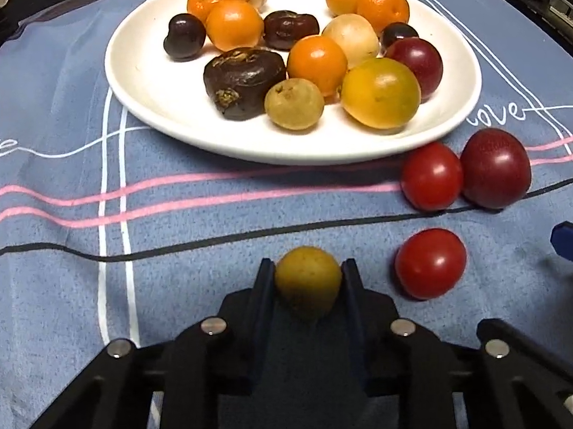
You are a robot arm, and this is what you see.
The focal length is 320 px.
- Is it accurate to tell a viewer of this photo that the red tomato at <430, 262> sits on the right side of the small yellow fruit at <308, 279>?
= yes
- Sorting the dark red plum and the red tomato at <430, 262> by pixel row counted from the top, smallest first, which ends up first in the list: the red tomato at <430, 262> or the dark red plum?
= the dark red plum
- Suppose the frame gets spun around a half turn. Would the dark red plum then be to the left or right of the small yellow fruit at <308, 279>?
= left
- If you swept your gaze across the photo from one side edge to the other, which edge, right or left, should you start from to reach the dark red plum as late as possible?
= left
- If a banner gradually covered the image from the bottom up, which of the small yellow fruit at <308, 279> or the dark red plum would be hidden first?
= the small yellow fruit
- To put the red tomato at <430, 262> dead centre, is aiming the camera a bit more to the right the correct fix?
= yes
